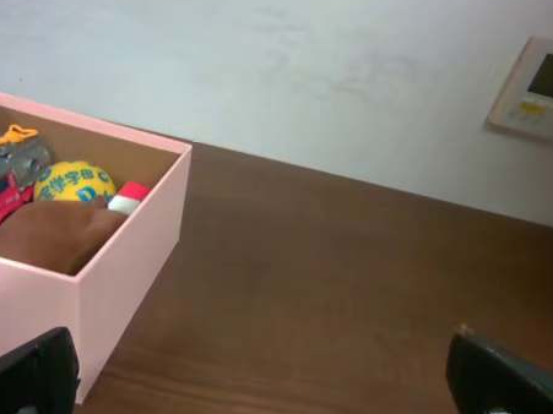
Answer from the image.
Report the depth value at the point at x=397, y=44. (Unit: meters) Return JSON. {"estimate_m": 0.549}
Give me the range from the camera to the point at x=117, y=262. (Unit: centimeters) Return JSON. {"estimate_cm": 23.6}
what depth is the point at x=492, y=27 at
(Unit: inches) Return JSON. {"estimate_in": 21.0}
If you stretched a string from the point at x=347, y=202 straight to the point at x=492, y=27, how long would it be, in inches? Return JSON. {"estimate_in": 11.9}
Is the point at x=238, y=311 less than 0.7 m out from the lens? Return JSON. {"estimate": true}
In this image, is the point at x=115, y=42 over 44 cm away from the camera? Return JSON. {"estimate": true}
